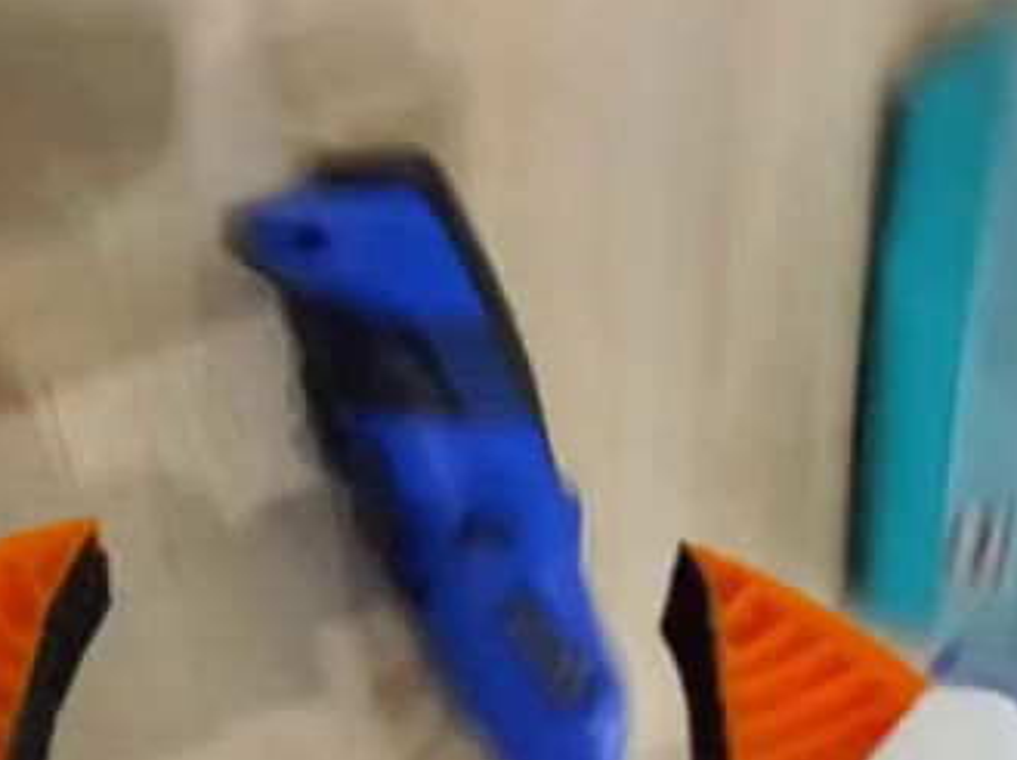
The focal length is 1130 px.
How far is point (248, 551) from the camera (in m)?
0.283
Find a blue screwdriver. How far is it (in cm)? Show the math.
Position in the image: (462, 542)
Endpoints: (361, 533), (551, 452)
Apparent size = √((551 - 361)² + (533 - 452)²) = 207 px
Actual size ≈ 5.1 cm
Distance from the camera = focal length × actual size / apparent size = 1130 × 5.1 / 207 = 27.8 cm
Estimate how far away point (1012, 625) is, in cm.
40.2
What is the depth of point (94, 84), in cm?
22.5
